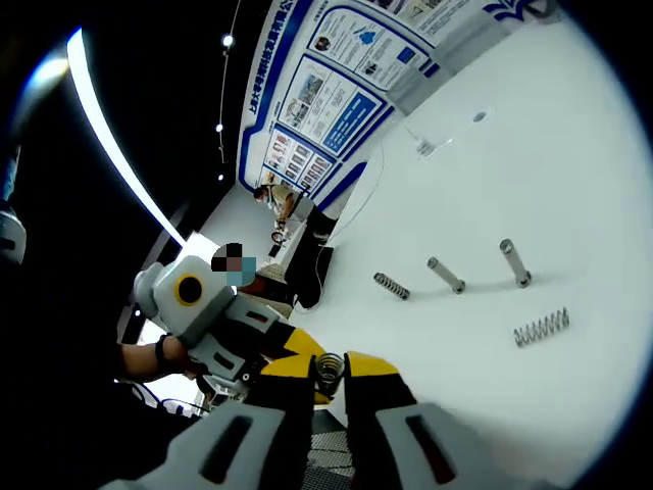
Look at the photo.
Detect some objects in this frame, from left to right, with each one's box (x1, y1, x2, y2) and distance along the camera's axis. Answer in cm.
information poster: [263, 129, 332, 190]; 324.9 cm
information poster: [279, 57, 383, 154]; 211.5 cm

